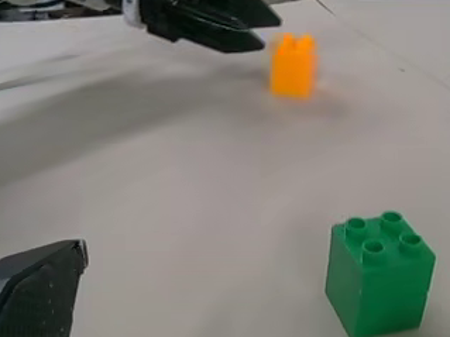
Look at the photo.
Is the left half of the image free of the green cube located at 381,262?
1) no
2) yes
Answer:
2) yes
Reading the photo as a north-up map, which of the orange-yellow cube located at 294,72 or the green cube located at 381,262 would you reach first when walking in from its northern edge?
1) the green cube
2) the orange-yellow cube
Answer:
2) the orange-yellow cube
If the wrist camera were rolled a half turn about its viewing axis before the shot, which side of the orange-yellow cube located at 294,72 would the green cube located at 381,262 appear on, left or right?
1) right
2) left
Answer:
2) left
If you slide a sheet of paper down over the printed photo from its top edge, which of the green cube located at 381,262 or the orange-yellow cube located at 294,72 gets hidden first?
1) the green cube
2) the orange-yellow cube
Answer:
2) the orange-yellow cube
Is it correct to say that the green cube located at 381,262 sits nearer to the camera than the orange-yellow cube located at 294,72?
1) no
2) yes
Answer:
2) yes
